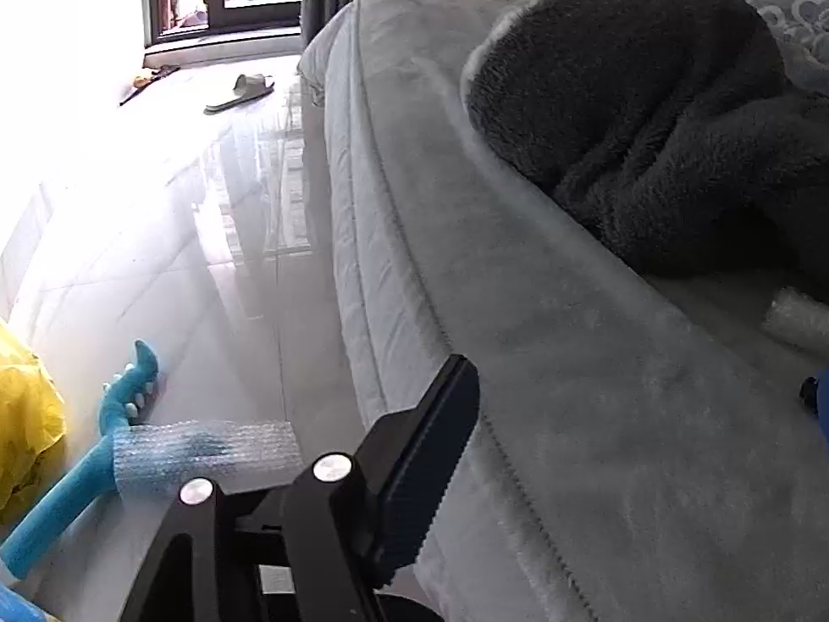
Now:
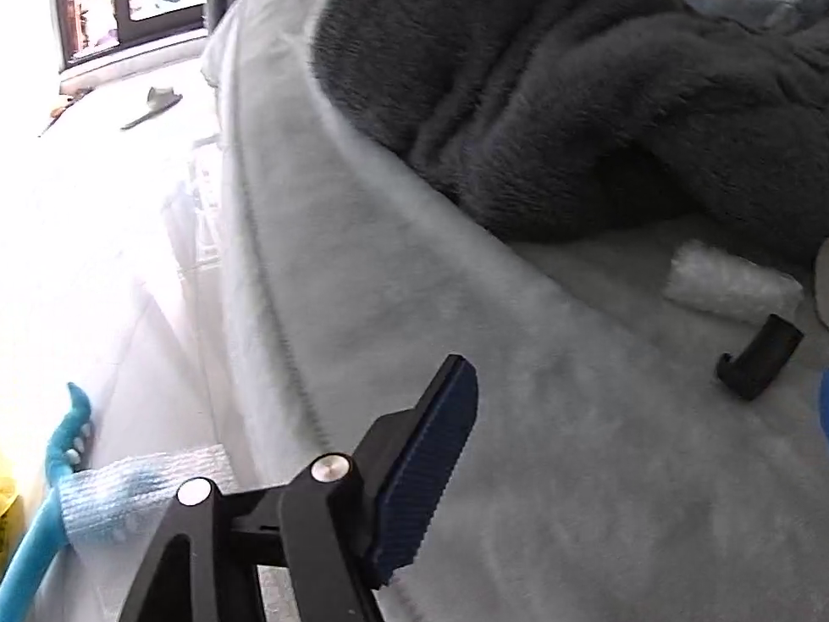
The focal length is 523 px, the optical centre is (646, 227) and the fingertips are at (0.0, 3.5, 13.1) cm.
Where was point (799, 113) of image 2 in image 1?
out of view
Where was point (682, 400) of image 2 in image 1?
[774, 409]
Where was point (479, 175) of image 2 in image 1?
[623, 215]
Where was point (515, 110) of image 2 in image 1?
[662, 168]
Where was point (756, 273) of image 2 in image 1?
out of view
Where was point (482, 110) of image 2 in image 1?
[629, 162]
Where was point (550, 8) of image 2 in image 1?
[690, 82]
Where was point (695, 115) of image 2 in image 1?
[802, 187]
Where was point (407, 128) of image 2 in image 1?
[555, 166]
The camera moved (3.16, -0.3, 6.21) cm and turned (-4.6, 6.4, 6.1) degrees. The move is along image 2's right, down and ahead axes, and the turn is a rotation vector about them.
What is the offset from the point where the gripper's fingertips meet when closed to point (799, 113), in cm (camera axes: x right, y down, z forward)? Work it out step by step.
Match in image 1: out of view, so can't triangulate
Depth by eye ≈ 29.8 cm
Right of the camera ≈ 9.2 cm
Down from the camera ≈ -6.8 cm
Offset = (right, down, depth) - fingertips = (9.2, -6.8, 29.8) - (0.0, 3.5, 13.1) = (9.2, -10.3, 16.7) cm
Between the fingers? no
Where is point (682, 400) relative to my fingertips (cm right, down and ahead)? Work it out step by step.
Match in image 1: (774, 409)
Lens distortion: too large to triangulate
Depth by eye ≈ 20.5 cm
Right of the camera ≈ 1.5 cm
Down from the camera ≈ 7.1 cm
Offset = (right, down, depth) - fingertips = (1.5, 7.1, 20.5) - (0.0, 3.5, 13.1) = (1.5, 3.6, 7.4) cm
Between the fingers? no
